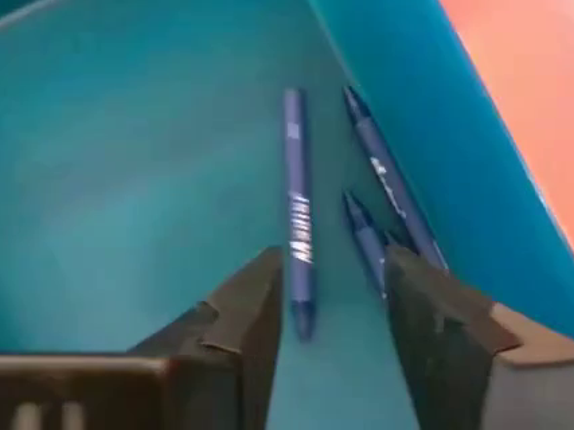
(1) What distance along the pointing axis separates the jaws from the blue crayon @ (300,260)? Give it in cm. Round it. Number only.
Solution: 4
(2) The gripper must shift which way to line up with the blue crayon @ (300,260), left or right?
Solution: left
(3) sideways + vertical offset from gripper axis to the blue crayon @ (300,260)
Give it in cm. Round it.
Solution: left by 1 / down by 2
